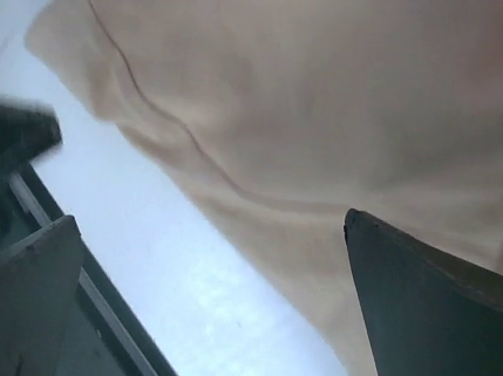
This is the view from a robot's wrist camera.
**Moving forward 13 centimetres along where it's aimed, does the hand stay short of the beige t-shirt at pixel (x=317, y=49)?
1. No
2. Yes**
1. No

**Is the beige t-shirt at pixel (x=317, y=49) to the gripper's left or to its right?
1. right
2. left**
1. right

